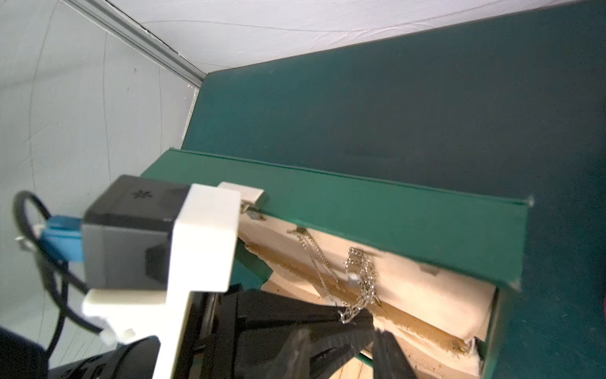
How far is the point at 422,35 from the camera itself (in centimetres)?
33.9

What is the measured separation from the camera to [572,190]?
0.674ft

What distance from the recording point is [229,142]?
52.3cm

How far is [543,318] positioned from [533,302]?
12 mm

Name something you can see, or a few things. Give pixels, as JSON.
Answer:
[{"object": "chunky silvery jewelry chain", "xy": [363, 277]}]

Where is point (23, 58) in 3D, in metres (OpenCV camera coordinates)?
(-0.441, -0.193, 0.481)

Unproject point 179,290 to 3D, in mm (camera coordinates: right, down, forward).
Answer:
(-45, 35, 103)

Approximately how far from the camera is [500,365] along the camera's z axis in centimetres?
20.3

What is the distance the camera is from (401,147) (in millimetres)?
312

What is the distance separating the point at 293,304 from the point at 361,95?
0.308m

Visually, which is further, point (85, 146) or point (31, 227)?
point (85, 146)

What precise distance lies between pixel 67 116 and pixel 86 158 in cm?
7.2

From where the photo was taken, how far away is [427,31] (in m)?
0.337

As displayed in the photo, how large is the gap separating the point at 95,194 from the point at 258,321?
1.887 feet

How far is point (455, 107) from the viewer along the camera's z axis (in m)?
0.287

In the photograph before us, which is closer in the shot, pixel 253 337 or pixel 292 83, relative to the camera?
pixel 253 337

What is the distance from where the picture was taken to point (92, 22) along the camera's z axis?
21.10 inches

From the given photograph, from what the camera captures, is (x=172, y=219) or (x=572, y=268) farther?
(x=572, y=268)
